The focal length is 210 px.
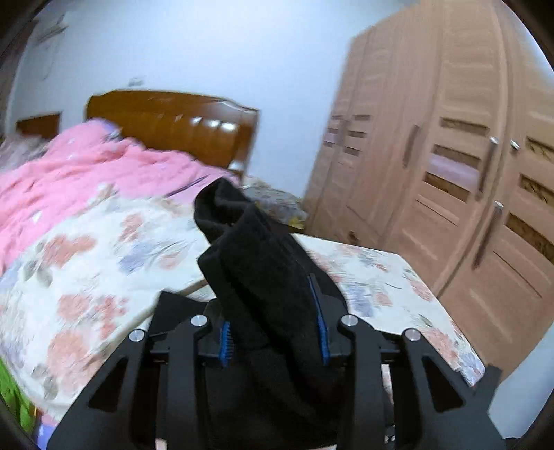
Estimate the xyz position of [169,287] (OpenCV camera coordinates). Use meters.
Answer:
(-0.190, 0.108, 0.339)

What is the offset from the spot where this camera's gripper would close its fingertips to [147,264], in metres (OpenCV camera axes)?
(-0.259, 0.040, 0.243)

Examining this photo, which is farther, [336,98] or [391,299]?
[336,98]

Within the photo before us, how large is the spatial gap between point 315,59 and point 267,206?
1.436 metres

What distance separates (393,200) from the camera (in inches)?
33.47

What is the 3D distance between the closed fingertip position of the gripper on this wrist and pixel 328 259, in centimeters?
47.5

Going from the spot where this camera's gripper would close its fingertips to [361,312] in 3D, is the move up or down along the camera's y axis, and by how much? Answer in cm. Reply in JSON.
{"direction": "down", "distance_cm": 14.9}

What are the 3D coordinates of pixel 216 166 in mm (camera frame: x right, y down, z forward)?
(-486, -492, 1656)

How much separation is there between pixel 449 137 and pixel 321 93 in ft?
4.672

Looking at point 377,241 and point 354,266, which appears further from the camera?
point 377,241

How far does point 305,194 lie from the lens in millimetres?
2014

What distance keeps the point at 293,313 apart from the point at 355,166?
129.6cm

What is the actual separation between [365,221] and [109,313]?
1.088 m

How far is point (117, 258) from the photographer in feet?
1.180

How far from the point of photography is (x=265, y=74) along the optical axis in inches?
60.33

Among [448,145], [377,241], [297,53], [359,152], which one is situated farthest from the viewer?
[297,53]

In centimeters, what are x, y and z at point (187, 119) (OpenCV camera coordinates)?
(-73.4, -89.5, 152.1)

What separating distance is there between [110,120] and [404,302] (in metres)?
2.389

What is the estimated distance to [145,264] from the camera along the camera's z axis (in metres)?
0.372

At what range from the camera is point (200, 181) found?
126.5 centimetres

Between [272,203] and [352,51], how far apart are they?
1.608 metres

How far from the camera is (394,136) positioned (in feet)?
2.869

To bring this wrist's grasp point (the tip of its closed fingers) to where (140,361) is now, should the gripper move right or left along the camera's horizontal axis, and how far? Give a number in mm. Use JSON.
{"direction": "left", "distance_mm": 44}

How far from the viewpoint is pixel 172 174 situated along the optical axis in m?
1.093

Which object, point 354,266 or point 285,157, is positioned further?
point 285,157

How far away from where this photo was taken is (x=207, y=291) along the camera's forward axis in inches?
14.41

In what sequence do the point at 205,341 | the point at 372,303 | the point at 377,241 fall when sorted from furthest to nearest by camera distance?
1. the point at 377,241
2. the point at 372,303
3. the point at 205,341
